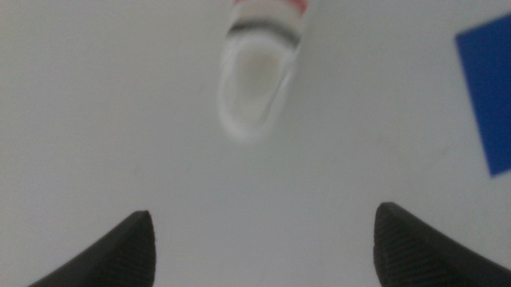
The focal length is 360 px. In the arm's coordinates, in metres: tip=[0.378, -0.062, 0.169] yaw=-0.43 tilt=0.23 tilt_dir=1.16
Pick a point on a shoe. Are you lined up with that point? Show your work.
Shoe: pixel (259, 80)
Going straight down, the gripper lands at: (262, 161)
Gap right in the image ≈ -0.001 m
Gap up in the image ≈ 0.057 m
Image right, in the arm's axes = (cos(yaw), sin(yaw)) = (cos(-0.43), sin(-0.43)) = (0.909, -0.417)
Image up, in the arm's axes = (-sin(yaw), cos(yaw)) = (0.417, 0.909)
Move = gap right × image right + gap up × image up = -0.001 × (0.909, -0.417) + 0.057 × (0.417, 0.909) = (0.023, 0.052) m
Target = tip + move = (0.378, -0.062) + (0.023, 0.052) = (0.401, -0.010) m
Length of the move = √(0.023² + 0.052²) = 0.057 m
Lined up (within 0.02 m)? 0.057 ≥ 0.02, so no
